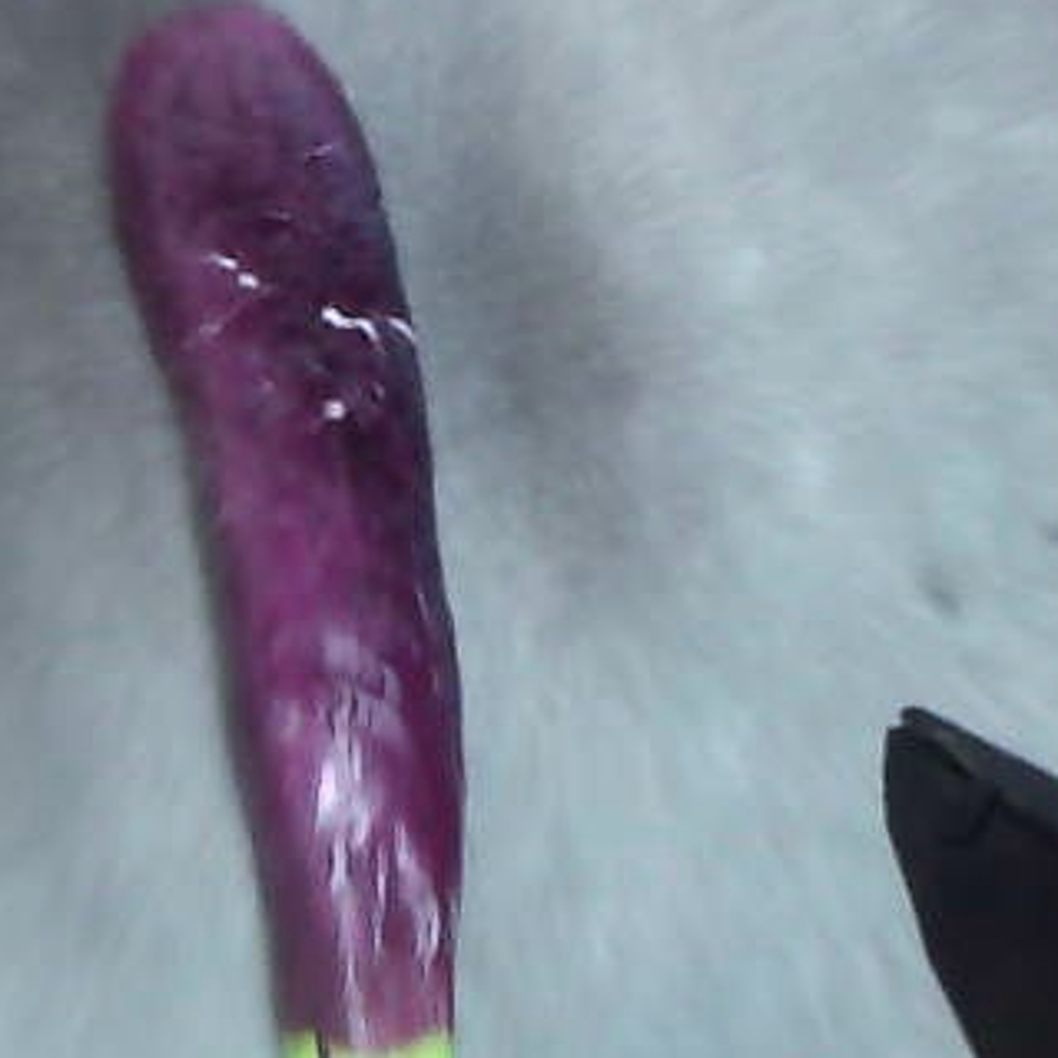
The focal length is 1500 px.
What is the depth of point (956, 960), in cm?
12.2
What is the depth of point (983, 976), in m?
0.118
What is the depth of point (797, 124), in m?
0.272
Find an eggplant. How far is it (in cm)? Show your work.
Position in the image: (250, 227)
Edge pixels: (227, 641), (445, 599)
Apparent size = √((445 − 227)² + (641 − 599)²) = 222 px
Physical size ≈ 3.3 cm
Distance from the camera = focal length × physical size / apparent size = 1500 × 3.3 / 222 = 22.3 cm
